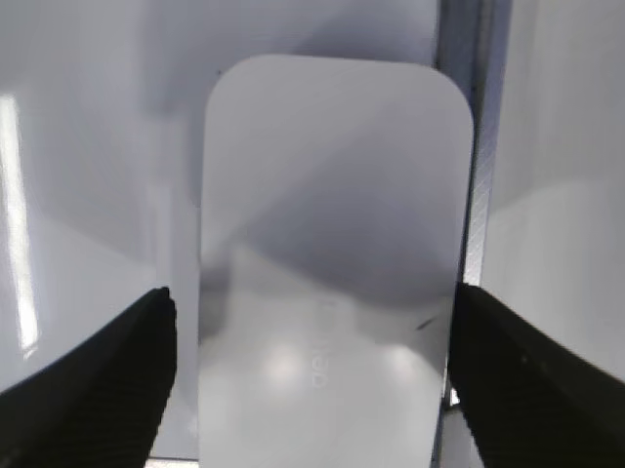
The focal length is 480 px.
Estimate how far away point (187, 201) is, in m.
0.144
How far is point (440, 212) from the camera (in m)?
0.112
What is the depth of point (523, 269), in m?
0.149
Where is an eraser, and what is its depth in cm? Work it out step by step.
Pixel: (332, 253)
Endpoints: (201, 259), (457, 270)
Apparent size = sqrt((457 - 201)^2 + (270 - 259)^2) = 256 px
True size ≈ 6.1 cm
Depth = focal length * true size / apparent size = 480 * 6.1 / 256 = 11.4 cm
